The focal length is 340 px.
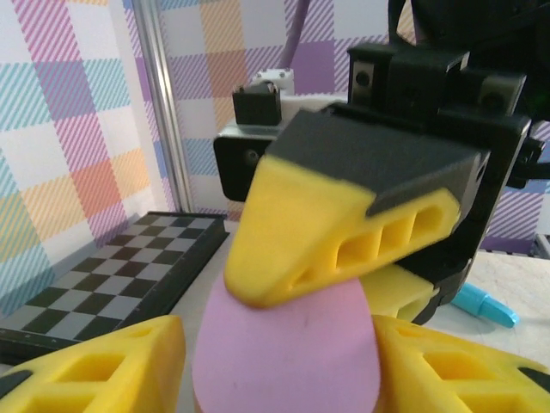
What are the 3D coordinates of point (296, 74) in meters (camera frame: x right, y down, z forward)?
(0.049, -0.252, 0.637)

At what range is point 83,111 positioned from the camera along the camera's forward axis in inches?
23.37

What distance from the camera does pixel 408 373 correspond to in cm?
6.2

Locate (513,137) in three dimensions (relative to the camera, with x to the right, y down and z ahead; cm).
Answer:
(6.8, -2.0, 9.4)

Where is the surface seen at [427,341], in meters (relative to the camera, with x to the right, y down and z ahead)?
(0.033, 0.028, 0.070)

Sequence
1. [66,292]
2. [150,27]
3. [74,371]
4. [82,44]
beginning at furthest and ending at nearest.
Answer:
[150,27] > [82,44] > [66,292] > [74,371]

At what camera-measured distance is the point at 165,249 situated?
1.830 feet

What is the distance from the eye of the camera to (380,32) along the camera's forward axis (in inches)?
21.96

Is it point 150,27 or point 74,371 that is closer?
point 74,371

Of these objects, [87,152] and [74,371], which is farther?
[87,152]

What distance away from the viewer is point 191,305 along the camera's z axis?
0.48 meters

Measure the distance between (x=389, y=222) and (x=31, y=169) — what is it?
59.7cm

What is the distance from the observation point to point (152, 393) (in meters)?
0.07

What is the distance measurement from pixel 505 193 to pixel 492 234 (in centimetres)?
8.1

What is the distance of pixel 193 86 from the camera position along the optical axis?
0.73 meters

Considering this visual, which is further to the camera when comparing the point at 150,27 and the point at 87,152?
the point at 150,27

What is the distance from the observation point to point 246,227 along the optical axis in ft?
0.28

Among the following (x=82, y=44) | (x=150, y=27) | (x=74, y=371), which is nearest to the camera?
(x=74, y=371)

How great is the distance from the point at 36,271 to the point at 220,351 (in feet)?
1.95

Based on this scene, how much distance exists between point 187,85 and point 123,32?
0.15 metres

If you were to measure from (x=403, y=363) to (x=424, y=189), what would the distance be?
39mm

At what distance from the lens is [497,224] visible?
0.60m
